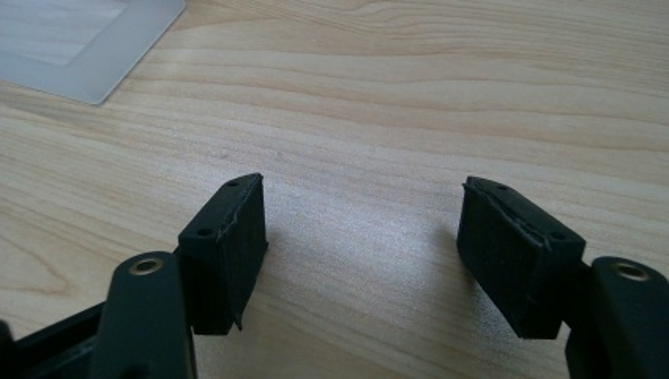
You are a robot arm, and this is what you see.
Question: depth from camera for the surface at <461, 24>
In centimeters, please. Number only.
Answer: 15.7

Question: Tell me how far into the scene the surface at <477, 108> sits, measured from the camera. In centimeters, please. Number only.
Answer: 13.3

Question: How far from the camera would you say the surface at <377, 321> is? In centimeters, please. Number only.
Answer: 9.5

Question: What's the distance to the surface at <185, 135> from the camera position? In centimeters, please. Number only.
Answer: 12.6

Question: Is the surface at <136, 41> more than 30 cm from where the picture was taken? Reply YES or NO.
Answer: NO

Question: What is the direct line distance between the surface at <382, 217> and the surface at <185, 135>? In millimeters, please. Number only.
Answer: 78

